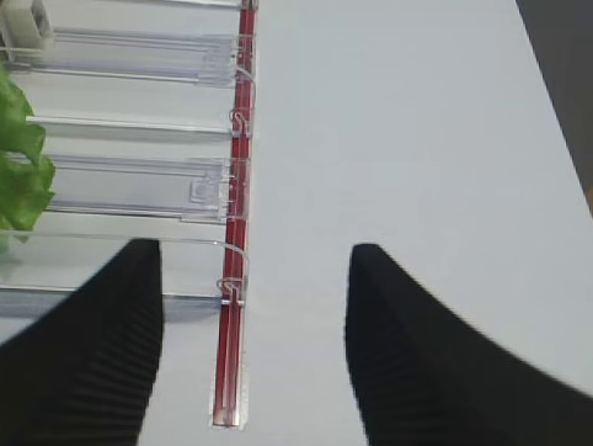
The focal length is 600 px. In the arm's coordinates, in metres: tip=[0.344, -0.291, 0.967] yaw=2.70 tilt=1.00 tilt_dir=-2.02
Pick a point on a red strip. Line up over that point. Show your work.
Red strip: pixel (230, 325)
Going straight down, the gripper lands at: (253, 436)
Error right in the image ≈ -0.011 m
Error up in the image ≈ 0.048 m
Image right, in the arm's axes = (cos(yaw), sin(yaw)) = (cos(2.70), sin(2.70)) = (-0.904, 0.427)
Image up, in the arm's axes = (-sin(yaw), cos(yaw)) = (-0.427, -0.904)
Move = error right · image right + error up · image up = -0.011 · (-0.904, 0.427) + 0.048 · (-0.427, -0.904) = (-0.011, -0.048) m
Target = tip + move = (0.344, -0.291) + (-0.011, -0.048) = (0.333, -0.339) m
Distance to move = √((-0.011)² + (-0.048)²) = 0.049 m
Already lined up (within 0.02 m)? 0.049 ≥ 0.02, so no
